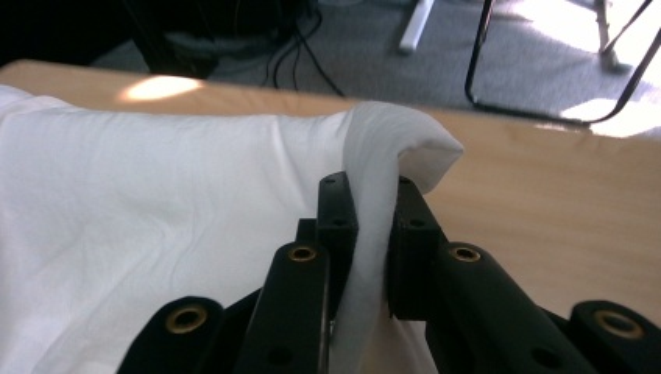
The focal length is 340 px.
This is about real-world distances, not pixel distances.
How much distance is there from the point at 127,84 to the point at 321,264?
1.424 ft

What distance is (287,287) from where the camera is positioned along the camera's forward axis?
6.2 cm

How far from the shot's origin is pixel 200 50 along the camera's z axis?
1469 mm

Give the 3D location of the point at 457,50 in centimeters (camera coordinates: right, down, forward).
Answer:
(51.7, -55.1, 136.6)

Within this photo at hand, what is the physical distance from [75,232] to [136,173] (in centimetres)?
5.7

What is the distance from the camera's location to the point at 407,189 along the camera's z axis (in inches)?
3.78

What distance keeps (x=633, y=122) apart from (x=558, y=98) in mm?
215

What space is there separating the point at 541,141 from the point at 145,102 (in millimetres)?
394

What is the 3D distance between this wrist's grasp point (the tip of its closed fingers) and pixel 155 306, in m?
0.155

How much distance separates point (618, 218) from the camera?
8.76 inches

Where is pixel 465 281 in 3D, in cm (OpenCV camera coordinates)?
(2.5, 1.8, 6.3)

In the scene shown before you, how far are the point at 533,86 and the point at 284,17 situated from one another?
3.526 ft

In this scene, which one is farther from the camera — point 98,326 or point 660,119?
point 660,119

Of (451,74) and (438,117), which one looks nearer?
(438,117)

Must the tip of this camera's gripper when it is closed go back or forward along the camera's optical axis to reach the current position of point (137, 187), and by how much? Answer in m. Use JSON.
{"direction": "forward", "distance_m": 0.089}

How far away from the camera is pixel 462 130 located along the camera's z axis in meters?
0.289

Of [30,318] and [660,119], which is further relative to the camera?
[660,119]

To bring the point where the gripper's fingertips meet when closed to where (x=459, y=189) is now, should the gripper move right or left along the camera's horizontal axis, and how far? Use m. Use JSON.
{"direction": "right", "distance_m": 0.088}

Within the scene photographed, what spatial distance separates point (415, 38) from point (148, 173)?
1.433 meters

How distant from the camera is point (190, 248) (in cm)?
20.1

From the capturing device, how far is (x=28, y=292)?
19.9 centimetres

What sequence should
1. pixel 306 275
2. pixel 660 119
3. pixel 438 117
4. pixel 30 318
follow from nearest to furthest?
pixel 306 275, pixel 30 318, pixel 438 117, pixel 660 119

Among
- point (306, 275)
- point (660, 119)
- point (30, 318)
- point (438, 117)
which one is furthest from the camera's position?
point (660, 119)

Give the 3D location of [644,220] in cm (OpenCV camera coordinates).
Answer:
(20.5, 2.2, 22.0)

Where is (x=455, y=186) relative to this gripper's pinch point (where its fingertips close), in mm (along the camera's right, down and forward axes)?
(86, -7, 143)

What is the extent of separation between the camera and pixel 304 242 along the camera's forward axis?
0.076 m

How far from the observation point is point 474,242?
0.226 metres
